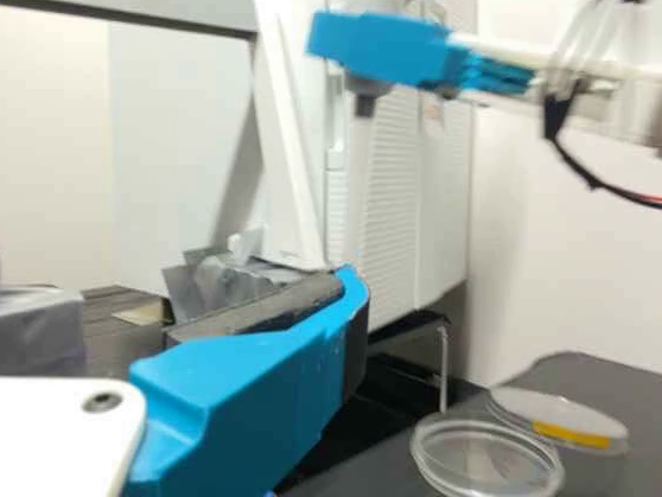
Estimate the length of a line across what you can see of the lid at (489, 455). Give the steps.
True span: about 9.6 cm
Opposite edges: (413, 455), (557, 455)
Span in pixels = 557 - 413 = 144 px
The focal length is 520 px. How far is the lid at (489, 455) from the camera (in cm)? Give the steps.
Distance = focal length * true span / span in pixels = 520 * 9.6 / 144 = 34.7 cm
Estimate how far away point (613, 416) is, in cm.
43.1
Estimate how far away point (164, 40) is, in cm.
64.5
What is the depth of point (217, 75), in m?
0.59
